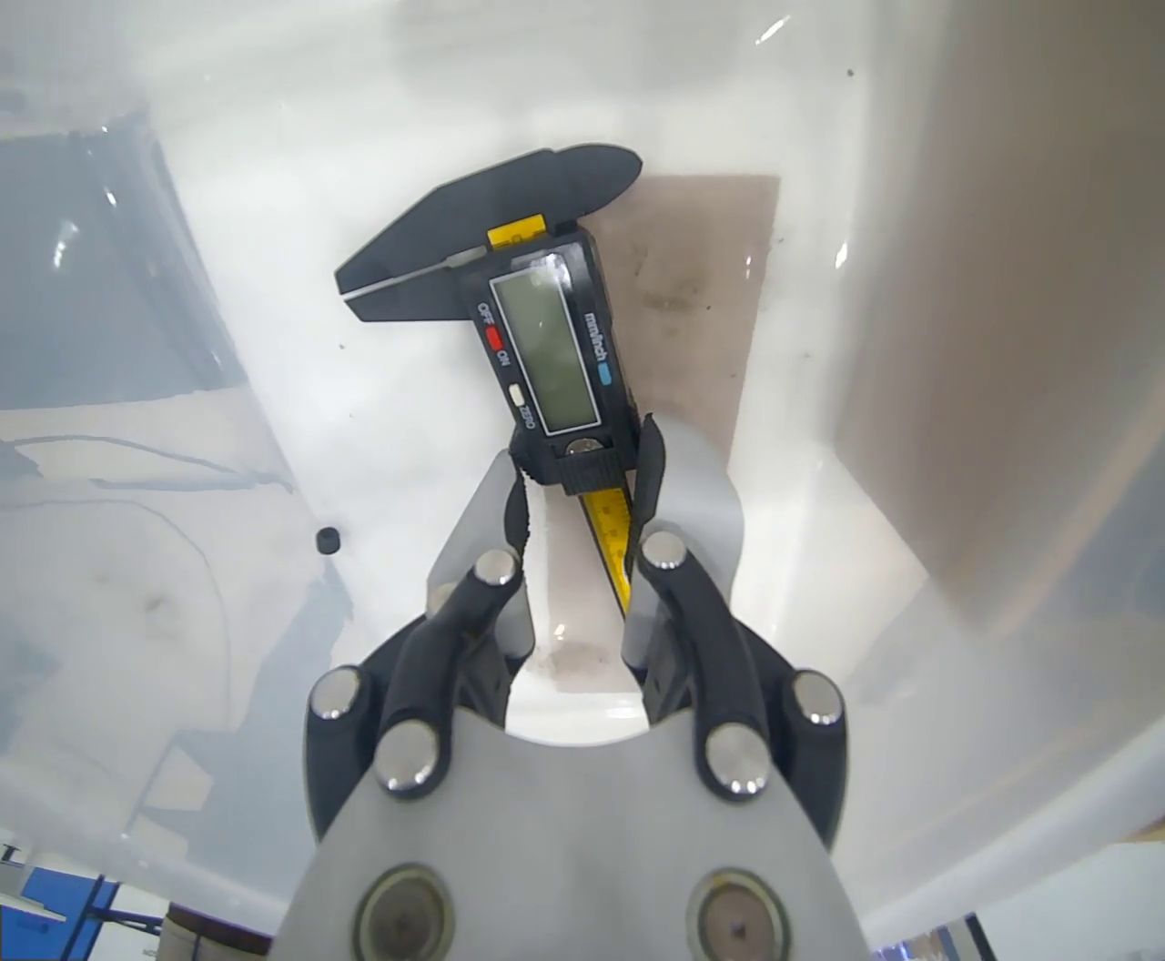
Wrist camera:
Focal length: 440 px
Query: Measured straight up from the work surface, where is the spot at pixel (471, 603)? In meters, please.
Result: 0.059
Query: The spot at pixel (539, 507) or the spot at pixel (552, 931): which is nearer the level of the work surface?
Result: spot at pixel (539, 507)
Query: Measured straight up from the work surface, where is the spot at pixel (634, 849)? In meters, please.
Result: 0.095
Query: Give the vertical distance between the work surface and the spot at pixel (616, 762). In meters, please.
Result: 0.086
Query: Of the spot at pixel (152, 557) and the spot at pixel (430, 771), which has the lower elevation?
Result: spot at pixel (152, 557)
